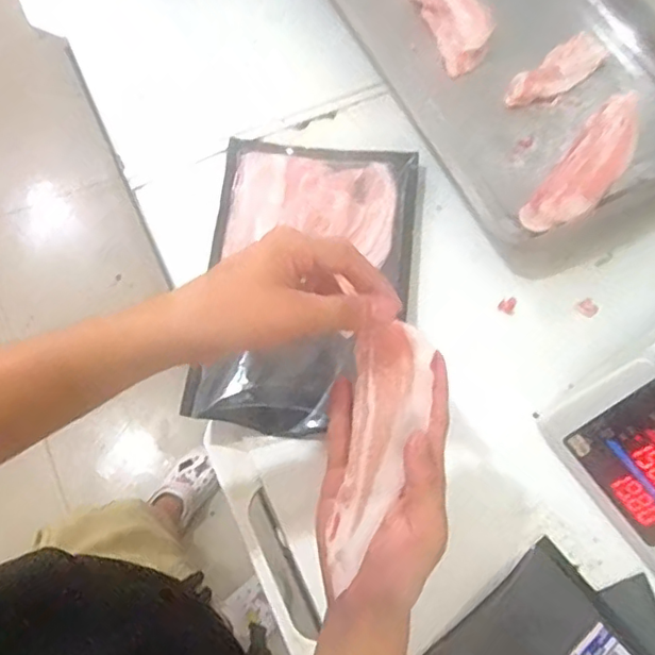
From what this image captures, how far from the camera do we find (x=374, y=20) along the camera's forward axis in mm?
714

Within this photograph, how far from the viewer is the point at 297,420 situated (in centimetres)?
54.9

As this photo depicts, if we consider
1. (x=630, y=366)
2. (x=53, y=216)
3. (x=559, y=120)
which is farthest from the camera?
(x=53, y=216)

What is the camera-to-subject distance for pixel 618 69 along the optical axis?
0.702 meters

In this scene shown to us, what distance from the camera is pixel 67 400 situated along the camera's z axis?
38.1 centimetres

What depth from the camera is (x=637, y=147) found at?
2.196 ft

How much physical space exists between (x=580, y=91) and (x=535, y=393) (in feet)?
1.177

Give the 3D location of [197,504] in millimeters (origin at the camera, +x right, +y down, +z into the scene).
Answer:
(-305, 414, 1438)

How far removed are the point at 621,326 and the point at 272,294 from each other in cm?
38.7

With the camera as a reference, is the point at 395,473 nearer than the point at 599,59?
Yes

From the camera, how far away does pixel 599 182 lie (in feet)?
2.069

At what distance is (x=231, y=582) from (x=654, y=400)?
1158mm

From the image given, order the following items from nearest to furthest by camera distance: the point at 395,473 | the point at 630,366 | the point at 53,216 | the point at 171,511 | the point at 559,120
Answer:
the point at 395,473 < the point at 630,366 < the point at 559,120 < the point at 171,511 < the point at 53,216

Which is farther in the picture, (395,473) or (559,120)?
(559,120)

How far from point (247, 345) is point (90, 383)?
9.9 centimetres

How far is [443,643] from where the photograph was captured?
503 millimetres

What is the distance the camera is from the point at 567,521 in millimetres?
538

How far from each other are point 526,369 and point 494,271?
0.104 metres

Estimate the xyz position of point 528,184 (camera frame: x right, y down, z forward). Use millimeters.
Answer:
(213, -151, 651)

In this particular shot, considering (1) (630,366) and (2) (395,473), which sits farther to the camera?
(1) (630,366)

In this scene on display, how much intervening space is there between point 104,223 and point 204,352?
1680 mm

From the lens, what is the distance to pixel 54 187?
1.860 meters

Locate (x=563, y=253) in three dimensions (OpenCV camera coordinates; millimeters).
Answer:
(235, -74, 615)
